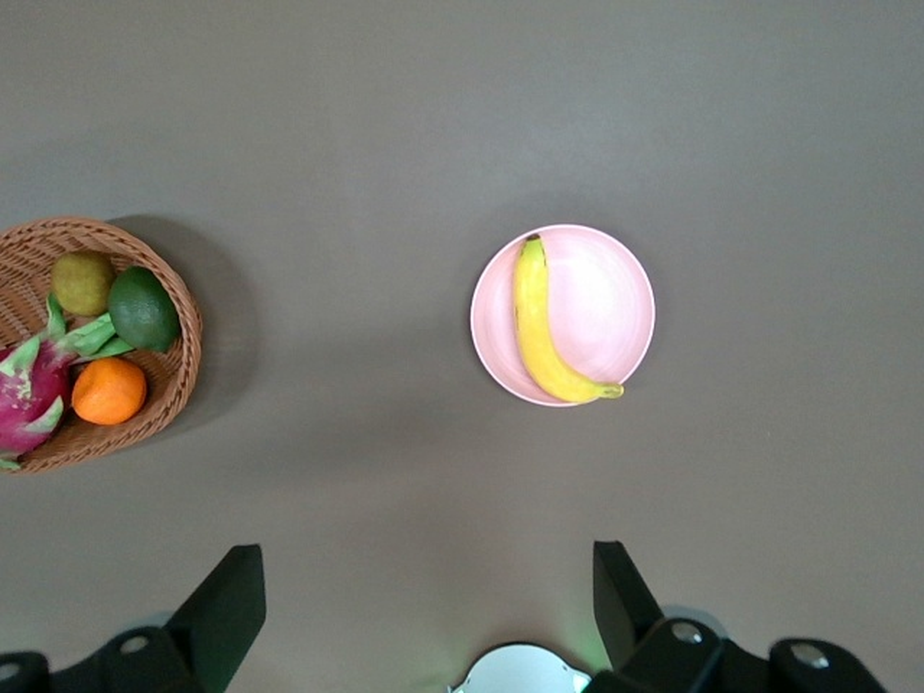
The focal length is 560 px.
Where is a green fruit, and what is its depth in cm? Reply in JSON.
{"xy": [146, 321], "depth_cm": 55.9}
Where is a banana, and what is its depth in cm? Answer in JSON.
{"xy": [546, 367], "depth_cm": 59.4}
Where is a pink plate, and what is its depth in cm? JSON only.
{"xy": [601, 296], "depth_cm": 61.5}
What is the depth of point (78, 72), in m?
0.583
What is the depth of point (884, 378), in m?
0.632
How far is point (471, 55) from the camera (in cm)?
57.2
